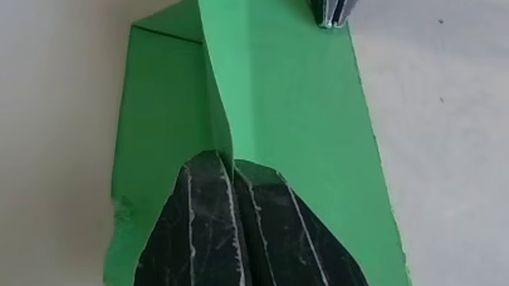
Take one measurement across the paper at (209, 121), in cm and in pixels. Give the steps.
Physical size ≈ 7.0 cm
Opposite edges: (121, 115), (373, 134)
Apparent size = √((373 - 121)² + (134 - 115)²) = 253 px
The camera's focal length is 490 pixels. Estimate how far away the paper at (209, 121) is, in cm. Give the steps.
Depth = focal length × physical size / apparent size = 490 × 7.0 / 253 = 13.6 cm
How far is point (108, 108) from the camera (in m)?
0.129
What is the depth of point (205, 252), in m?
0.065
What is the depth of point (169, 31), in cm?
14.3
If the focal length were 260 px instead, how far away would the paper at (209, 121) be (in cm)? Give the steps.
Depth = focal length × physical size / apparent size = 260 × 7.0 / 253 = 7.2 cm
